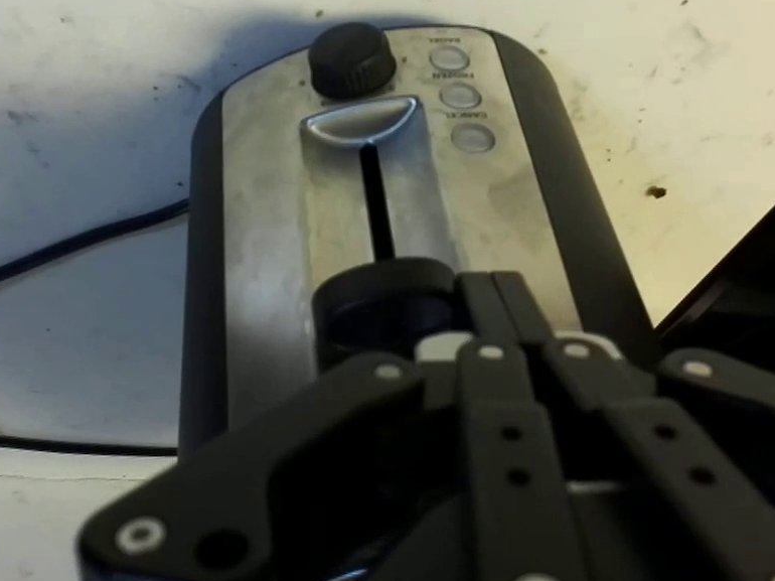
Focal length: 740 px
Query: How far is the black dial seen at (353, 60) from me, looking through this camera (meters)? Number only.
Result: 0.235
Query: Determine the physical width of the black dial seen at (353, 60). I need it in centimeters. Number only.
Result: 2.7
